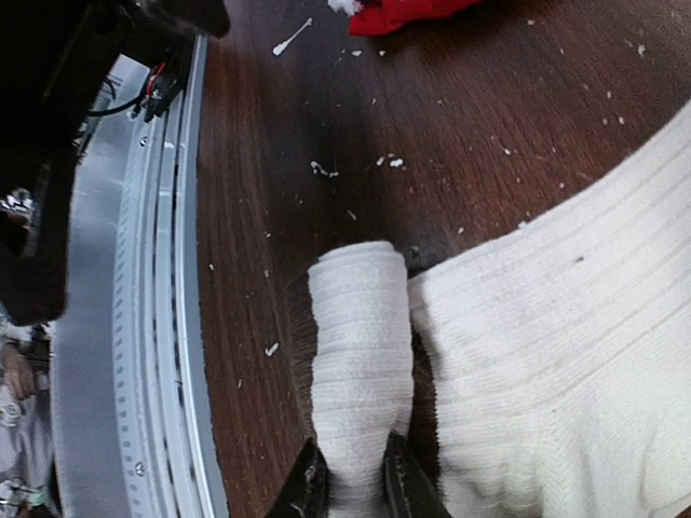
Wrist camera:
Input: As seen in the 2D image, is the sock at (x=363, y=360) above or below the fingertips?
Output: above
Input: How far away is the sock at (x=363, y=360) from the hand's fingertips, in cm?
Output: 3.3 cm
